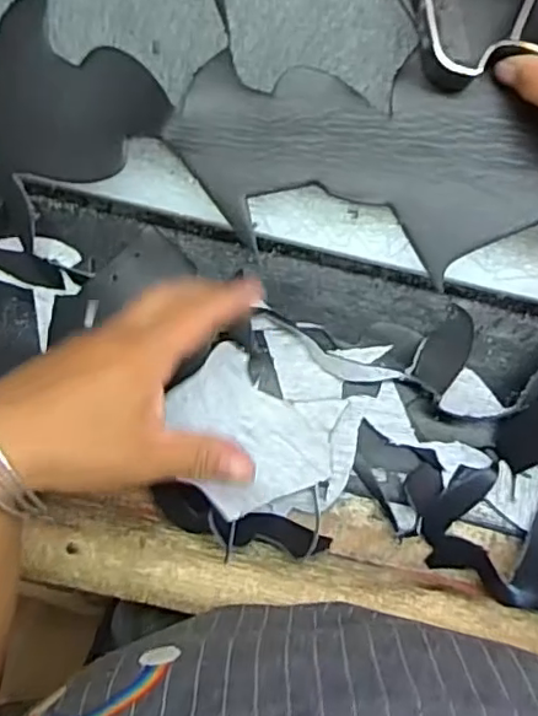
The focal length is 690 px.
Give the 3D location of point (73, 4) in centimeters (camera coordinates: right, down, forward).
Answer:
(-11.7, -21.1, 40.6)

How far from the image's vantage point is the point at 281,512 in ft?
1.425

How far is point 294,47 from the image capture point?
1.312ft

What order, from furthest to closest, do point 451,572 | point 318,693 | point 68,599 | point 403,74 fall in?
point 68,599
point 451,572
point 403,74
point 318,693

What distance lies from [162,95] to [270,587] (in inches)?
11.76

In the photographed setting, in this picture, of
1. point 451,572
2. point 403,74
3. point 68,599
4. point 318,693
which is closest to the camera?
point 318,693

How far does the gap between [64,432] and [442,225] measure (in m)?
0.241

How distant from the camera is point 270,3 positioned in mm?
398

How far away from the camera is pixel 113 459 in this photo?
320mm

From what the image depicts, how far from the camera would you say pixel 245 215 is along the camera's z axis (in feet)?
1.338

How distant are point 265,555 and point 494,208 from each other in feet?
0.829

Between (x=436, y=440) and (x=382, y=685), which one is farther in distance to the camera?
(x=436, y=440)

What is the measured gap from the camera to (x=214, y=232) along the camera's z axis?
447 millimetres

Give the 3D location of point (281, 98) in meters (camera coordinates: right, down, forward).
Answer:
(0.008, -0.154, 0.404)

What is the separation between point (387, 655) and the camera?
0.277m

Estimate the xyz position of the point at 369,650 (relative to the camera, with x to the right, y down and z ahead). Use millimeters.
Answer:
(40, 118, 281)

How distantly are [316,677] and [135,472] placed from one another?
0.400 feet

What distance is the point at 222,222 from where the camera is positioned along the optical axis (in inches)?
16.23

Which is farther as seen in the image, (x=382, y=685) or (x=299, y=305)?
(x=299, y=305)

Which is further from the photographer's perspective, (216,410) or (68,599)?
(68,599)

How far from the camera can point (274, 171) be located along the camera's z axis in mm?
407

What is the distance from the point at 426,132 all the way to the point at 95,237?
0.722 ft

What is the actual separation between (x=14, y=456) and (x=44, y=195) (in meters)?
0.213
